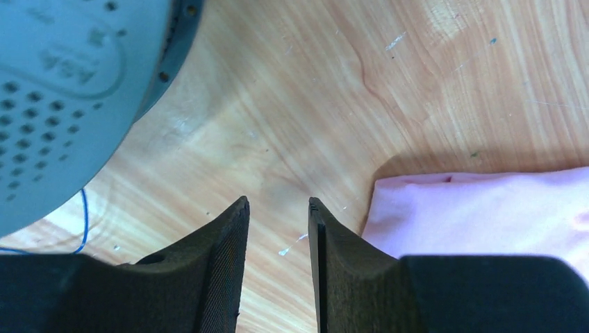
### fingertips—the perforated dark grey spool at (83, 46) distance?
10.3 cm.

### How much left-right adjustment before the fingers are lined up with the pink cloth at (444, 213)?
Right by 9.0 cm.

